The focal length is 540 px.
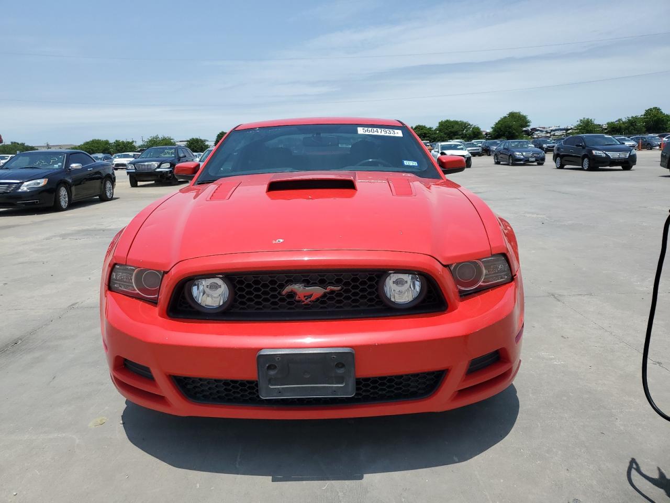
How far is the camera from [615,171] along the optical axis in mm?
18688

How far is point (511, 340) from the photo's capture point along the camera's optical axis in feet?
6.94

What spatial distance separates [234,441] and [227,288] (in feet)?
2.35

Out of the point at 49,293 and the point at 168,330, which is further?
the point at 49,293

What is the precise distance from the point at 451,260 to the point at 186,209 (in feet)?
4.08

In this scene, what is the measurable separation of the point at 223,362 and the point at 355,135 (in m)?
2.12

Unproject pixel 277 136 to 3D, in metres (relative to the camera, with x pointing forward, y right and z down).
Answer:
(3.67, -0.39, -0.78)

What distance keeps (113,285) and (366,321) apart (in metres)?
1.07

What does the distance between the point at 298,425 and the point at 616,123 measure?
7633 cm

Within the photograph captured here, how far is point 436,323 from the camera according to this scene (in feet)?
6.42

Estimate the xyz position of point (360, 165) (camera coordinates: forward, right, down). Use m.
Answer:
(3.35, 0.16, -0.54)

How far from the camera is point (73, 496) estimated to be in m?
1.96

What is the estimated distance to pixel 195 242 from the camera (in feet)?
6.98

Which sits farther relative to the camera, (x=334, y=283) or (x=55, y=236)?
(x=55, y=236)

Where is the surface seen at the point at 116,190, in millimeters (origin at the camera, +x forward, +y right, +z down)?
(18891, -7658, -2142)

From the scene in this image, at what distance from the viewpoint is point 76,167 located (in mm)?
12844

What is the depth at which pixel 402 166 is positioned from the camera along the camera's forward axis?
3.34m

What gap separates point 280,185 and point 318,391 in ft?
3.92

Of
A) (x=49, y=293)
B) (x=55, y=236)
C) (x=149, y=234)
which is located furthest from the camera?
(x=55, y=236)

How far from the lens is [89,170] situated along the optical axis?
13398 millimetres

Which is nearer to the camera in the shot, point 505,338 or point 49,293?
point 505,338

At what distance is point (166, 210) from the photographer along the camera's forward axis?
2545 mm

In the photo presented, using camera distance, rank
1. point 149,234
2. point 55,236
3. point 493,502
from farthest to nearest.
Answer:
point 55,236 > point 149,234 > point 493,502
